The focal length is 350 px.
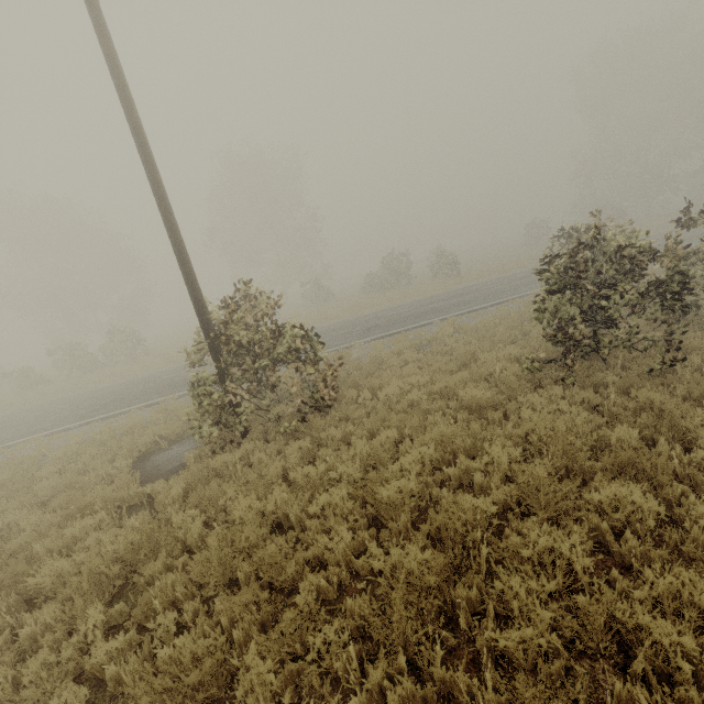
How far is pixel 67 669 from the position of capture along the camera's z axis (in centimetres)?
397

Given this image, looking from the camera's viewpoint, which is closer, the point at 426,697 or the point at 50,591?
the point at 426,697

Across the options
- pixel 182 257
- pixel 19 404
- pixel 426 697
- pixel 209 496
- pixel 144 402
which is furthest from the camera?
pixel 19 404

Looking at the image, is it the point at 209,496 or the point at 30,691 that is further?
the point at 209,496

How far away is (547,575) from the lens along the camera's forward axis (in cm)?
366

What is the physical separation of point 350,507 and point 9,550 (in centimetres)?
607

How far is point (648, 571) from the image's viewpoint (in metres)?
3.05

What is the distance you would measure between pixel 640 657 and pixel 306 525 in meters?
3.79

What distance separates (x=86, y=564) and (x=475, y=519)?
531 centimetres

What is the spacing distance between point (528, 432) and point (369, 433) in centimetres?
314

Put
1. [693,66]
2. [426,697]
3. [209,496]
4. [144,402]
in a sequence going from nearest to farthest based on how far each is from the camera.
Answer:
[426,697]
[209,496]
[144,402]
[693,66]

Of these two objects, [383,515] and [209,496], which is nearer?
[383,515]

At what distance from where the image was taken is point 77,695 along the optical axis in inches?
137

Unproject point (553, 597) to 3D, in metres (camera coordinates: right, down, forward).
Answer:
(2.07, 2.52, 3.61)

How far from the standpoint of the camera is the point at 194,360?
315 inches

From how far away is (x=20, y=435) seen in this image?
13.4 m

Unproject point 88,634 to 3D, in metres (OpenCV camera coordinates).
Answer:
(-3.14, 3.36, 4.19)

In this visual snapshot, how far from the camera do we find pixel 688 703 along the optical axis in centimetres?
251

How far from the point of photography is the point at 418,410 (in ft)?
24.3

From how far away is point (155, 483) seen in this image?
7.43 meters

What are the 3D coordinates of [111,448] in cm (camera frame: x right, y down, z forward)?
(-676, 271, 990)
